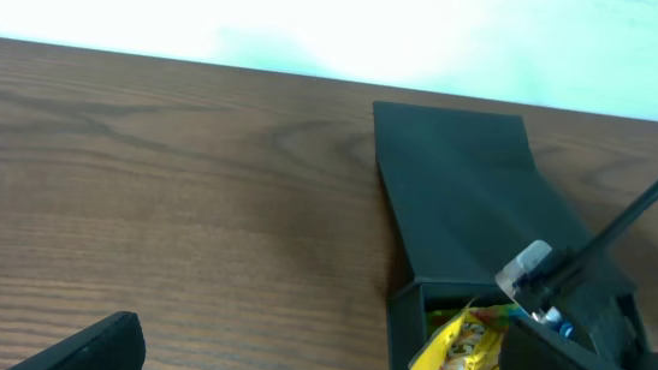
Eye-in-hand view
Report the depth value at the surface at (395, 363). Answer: Close to 34.9cm.
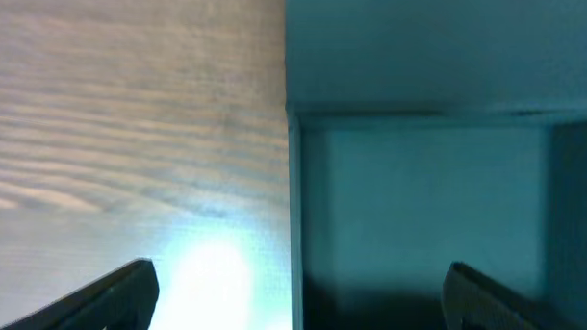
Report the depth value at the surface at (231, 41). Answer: Close to 23.3cm.
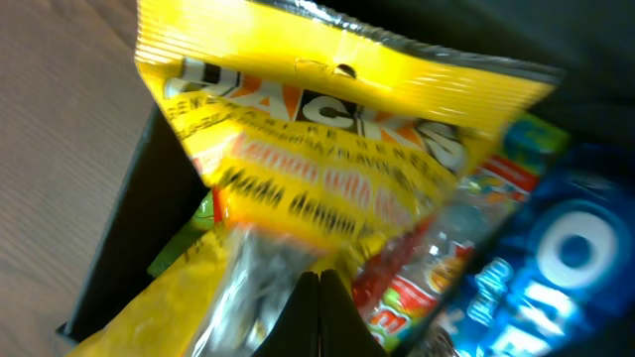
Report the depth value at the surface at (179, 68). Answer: Close to 9.4cm.
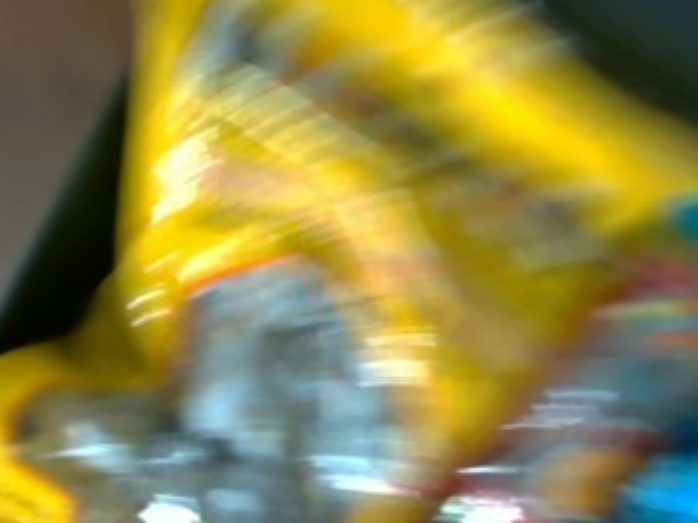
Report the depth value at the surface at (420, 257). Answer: Close to 16.3cm.
